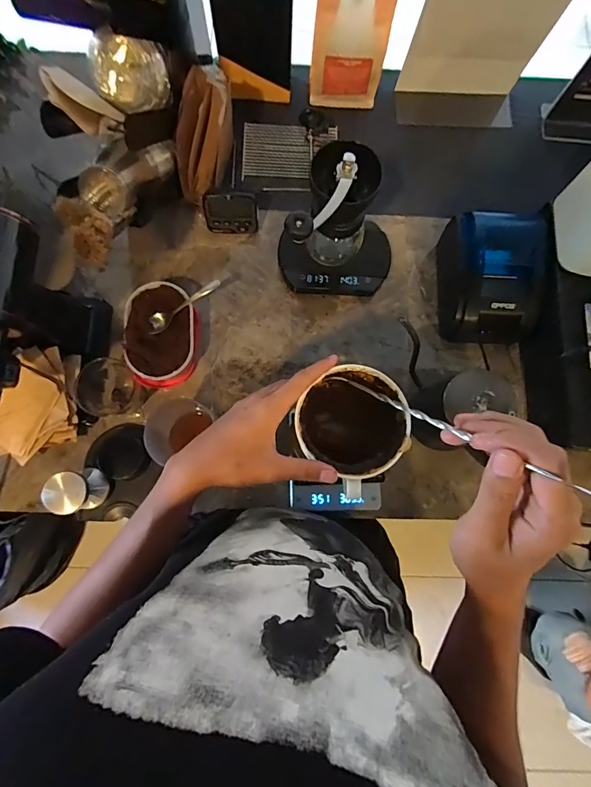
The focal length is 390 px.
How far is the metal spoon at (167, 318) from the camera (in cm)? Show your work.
Edges: (150, 327), (221, 282)
True size parallel to the image plane: about 12.6 cm
Size in the image = sqrt((221 - 150)^2 + (327 - 282)^2) = 84 px
Distance = focal length * true size / size in the image = 390 * 12.6 / 84 = 58.5 cm
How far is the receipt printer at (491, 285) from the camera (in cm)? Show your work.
Edges: (491, 212), (491, 343)
True size parallel to the image plane: about 19.9 cm
Size in the image = 343 - 212 = 131 px
Distance = focal length * true size / size in the image = 390 * 19.9 / 131 = 59.2 cm
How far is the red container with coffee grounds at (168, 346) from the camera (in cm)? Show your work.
Edges: (160, 280), (160, 389)
True size parallel to the image plane: about 16.4 cm
Size in the image = 389 - 280 = 109 px
Distance = focal length * true size / size in the image = 390 * 16.4 / 109 = 58.7 cm
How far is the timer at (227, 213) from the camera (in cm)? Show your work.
Edges: (203, 213), (257, 213)
True size parallel to the image plane: about 8.7 cm
Size in the image = 257 - 203 = 54 px
Distance = focal length * true size / size in the image = 390 * 8.7 / 54 = 62.8 cm
